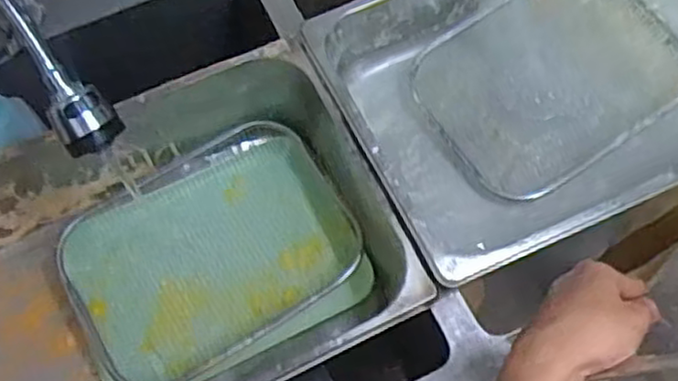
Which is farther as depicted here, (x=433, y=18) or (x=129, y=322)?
(x=433, y=18)

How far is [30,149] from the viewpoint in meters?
0.772

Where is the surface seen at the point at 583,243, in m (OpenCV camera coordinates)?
(0.339, 0.074, 1.006)

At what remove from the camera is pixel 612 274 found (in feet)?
1.581

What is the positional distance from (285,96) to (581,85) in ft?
1.129

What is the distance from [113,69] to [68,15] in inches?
3.12

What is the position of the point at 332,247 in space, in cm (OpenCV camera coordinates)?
(-0.7, 6.4, 81.9)

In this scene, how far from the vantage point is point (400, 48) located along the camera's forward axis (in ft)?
2.825

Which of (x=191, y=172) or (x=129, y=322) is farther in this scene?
(x=191, y=172)

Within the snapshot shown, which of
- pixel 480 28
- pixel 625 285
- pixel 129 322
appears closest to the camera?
pixel 625 285

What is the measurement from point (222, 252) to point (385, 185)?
0.770 feet

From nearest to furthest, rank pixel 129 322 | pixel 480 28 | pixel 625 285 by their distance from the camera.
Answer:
pixel 625 285 → pixel 129 322 → pixel 480 28

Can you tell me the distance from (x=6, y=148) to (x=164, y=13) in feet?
0.839

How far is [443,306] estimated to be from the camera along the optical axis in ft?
2.173

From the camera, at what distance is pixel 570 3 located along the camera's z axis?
896 mm

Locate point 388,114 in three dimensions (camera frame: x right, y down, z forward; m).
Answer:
(0.058, -0.089, 0.849)

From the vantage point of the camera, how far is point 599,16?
883mm

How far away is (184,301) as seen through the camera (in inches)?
31.39

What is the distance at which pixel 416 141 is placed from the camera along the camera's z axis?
83.3 cm

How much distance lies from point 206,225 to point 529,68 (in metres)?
0.419

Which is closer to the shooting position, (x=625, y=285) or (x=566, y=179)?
(x=625, y=285)

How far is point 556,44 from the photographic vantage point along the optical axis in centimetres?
86.6

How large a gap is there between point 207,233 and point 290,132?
15.1 cm
